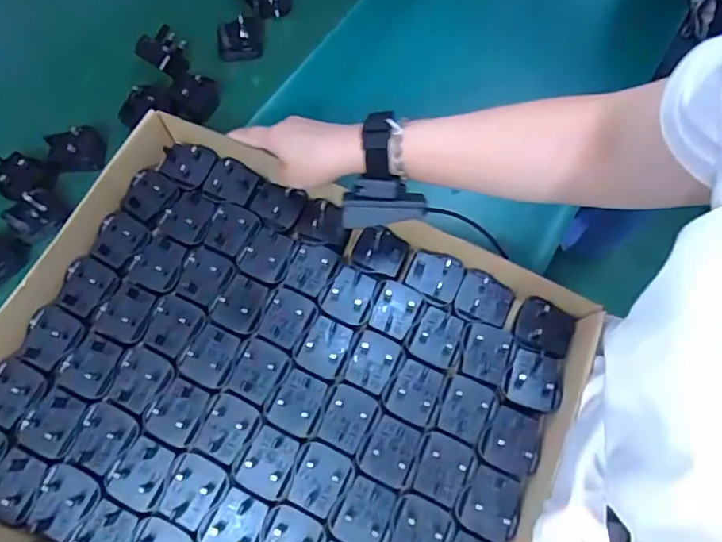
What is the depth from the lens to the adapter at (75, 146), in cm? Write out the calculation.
Opposite edges: (45, 143), (107, 143)
Actual span across the view ~ 6.5 cm
Span in pixels = 107 - 45 = 62 px
Focal length ~ 540 px
Depth = focal length * actual span / span in pixels = 540 * 6.5 / 62 = 56.6 cm
